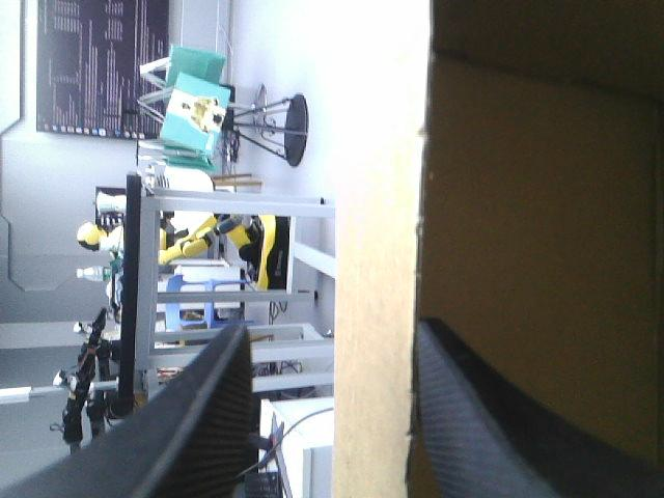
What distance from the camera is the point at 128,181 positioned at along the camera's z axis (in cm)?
170.5

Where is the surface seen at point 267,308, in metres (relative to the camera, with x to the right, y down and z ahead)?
(-0.468, 0.659, 3.958)

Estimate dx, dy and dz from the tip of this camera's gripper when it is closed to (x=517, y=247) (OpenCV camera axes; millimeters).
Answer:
(75, -22, 89)

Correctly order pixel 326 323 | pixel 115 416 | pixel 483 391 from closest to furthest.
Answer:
pixel 483 391
pixel 115 416
pixel 326 323

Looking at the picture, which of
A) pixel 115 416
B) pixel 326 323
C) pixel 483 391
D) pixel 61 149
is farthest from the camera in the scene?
pixel 61 149

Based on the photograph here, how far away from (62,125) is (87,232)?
7.968 feet

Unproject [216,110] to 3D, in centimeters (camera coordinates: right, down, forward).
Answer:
(-75.0, -76.1, 346.1)

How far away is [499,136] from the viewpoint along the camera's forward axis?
0.673 ft

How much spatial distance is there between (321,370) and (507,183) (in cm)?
228.7

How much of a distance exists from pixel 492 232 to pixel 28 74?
5.861 metres

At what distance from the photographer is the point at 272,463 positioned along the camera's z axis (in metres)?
1.633

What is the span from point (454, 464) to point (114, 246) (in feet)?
10.025

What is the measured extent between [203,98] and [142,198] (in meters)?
1.830

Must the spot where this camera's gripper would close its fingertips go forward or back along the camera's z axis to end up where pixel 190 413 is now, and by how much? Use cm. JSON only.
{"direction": "back", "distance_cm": 4.1}

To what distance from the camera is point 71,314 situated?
5002mm

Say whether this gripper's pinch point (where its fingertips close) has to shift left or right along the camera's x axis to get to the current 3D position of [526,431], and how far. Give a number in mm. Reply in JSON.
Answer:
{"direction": "right", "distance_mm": 26}

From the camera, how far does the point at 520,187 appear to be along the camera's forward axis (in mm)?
209

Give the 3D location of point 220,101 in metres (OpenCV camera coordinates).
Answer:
(-0.724, -0.826, 3.470)

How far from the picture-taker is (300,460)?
1.447 metres

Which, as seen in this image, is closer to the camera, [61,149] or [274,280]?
[274,280]

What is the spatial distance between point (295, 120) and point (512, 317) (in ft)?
11.546

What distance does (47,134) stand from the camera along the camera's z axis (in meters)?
5.019

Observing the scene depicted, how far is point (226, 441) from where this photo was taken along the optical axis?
96 mm

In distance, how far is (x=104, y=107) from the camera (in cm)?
521.8

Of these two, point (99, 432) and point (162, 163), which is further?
point (162, 163)

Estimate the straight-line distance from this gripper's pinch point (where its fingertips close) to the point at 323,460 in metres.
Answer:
1.472

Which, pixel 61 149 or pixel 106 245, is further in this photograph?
pixel 61 149
